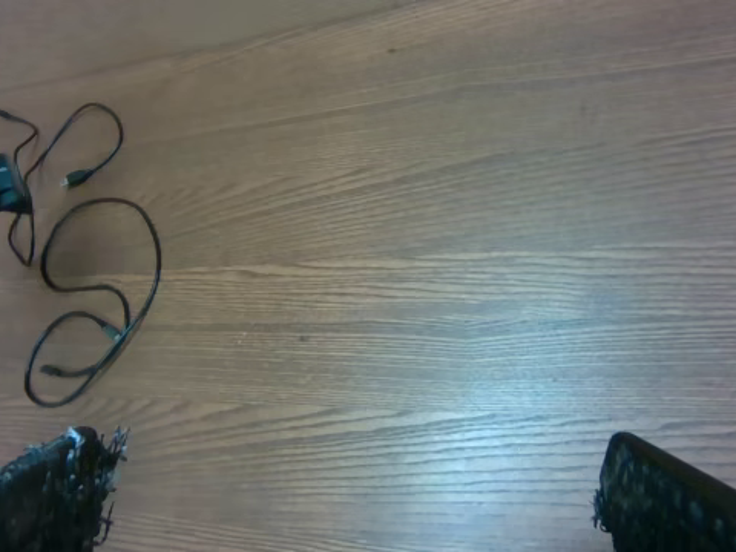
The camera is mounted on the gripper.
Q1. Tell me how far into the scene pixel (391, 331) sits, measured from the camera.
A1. 20.6 inches.

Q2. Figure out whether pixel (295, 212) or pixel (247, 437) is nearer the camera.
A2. Pixel (247, 437).

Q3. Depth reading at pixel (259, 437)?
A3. 20.7 inches.

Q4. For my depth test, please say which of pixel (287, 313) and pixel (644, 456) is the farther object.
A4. Pixel (287, 313).

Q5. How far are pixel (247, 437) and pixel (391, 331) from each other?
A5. 7.5 inches.

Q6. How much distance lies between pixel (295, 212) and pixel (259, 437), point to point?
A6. 10.4 inches.

